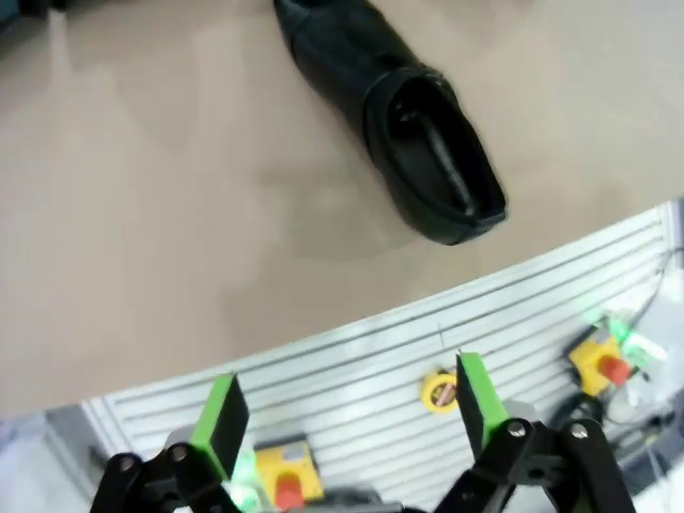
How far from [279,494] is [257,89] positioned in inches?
17.56

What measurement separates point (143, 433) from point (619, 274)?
0.79 metres

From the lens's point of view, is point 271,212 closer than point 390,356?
Yes

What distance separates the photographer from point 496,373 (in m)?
0.53

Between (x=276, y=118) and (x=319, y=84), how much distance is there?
5.1cm

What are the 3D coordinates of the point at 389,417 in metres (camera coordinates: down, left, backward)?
(0.218, -0.063, -0.520)

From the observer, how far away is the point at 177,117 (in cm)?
29.2

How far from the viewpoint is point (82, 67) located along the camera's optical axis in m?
0.27

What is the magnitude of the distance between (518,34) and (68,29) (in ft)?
1.48

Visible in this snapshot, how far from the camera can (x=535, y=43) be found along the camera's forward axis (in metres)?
0.33

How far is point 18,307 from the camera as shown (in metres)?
0.29

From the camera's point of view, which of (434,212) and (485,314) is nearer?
(434,212)

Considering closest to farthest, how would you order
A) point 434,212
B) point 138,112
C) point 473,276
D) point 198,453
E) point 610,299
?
point 198,453 < point 434,212 < point 138,112 < point 473,276 < point 610,299

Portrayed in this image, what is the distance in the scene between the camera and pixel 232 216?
0.31 metres

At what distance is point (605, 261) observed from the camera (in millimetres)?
530

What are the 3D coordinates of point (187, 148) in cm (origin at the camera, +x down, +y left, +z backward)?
(-9.6, 13.2, -29.8)

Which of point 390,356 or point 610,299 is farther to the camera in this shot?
point 610,299

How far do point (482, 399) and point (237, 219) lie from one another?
25.6 cm

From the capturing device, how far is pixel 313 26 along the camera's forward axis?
25.7cm

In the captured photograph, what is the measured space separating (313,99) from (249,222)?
0.382 ft

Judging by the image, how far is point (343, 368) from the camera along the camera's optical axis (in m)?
0.50

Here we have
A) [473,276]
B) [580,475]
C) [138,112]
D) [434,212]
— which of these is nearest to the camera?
[580,475]

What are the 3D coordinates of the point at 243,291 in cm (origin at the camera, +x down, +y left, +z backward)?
(2.4, 8.7, -32.3)
